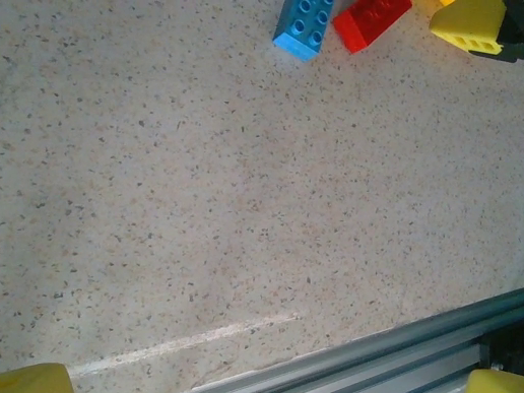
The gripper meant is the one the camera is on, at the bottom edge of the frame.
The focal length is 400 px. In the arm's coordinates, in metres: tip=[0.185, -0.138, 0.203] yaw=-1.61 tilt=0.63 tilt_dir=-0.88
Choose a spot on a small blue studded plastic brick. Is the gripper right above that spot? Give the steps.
Small blue studded plastic brick: pixel (305, 17)
Where the gripper would land: (128, 276)
Offset right in the image ≈ 0.123 m
Offset up in the image ≈ 0.185 m
Image right, in the arm's axes = (cos(yaw), sin(yaw)) = (cos(-1.61), sin(-1.61)) = (-0.039, -0.999)
Image up, in the arm's axes = (-sin(yaw), cos(yaw)) = (0.999, -0.039)
Move = offset right × image right + offset up × image up = 0.123 × (-0.039, -0.999) + 0.185 × (0.999, -0.039) = (0.180, -0.130) m
New position = tip + move = (0.185, -0.138) + (0.180, -0.130) = (0.365, -0.268) m
Length of the move = √(0.180² + (-0.130)²) = 0.222 m
Lined up (within 0.02 m)? 0.222 ≥ 0.02, so no
